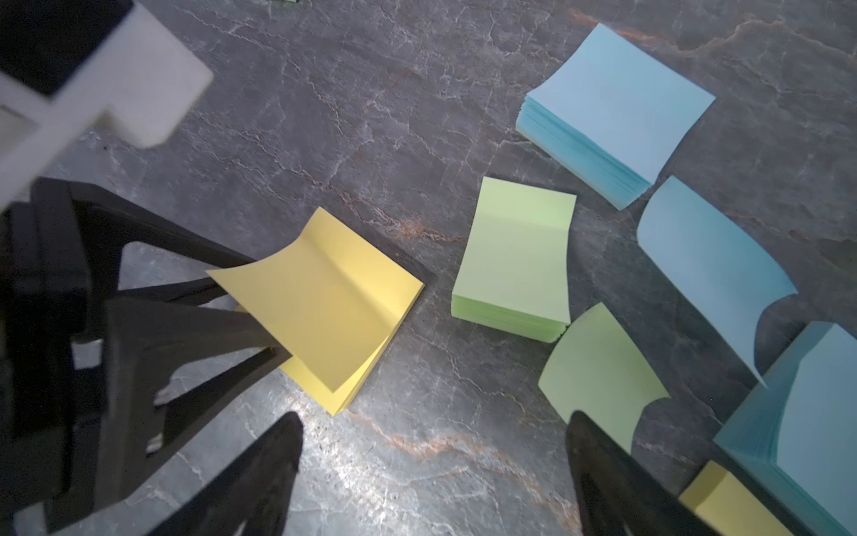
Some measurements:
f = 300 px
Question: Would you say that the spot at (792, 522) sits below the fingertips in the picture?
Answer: yes

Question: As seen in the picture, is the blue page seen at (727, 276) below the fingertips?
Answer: no

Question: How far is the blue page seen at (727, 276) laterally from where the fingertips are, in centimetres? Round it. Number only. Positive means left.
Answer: -15

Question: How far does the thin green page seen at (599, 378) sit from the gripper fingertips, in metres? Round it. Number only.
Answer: 0.11

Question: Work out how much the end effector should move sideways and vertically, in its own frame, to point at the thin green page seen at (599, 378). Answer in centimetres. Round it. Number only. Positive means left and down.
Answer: (-9, 3)

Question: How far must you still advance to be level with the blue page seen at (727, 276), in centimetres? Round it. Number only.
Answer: 7

